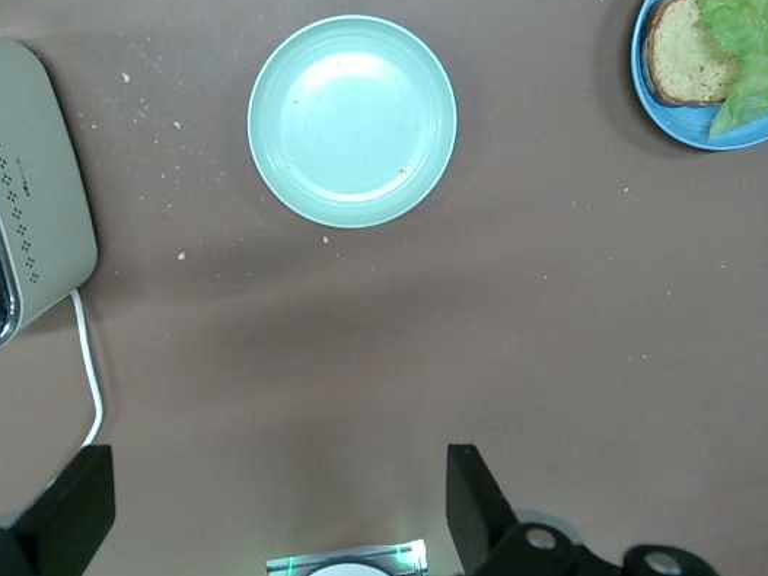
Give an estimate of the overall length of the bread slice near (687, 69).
~10.8 centimetres.
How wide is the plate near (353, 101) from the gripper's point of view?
~19.8 centimetres.
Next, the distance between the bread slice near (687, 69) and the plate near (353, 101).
~31.7 centimetres.
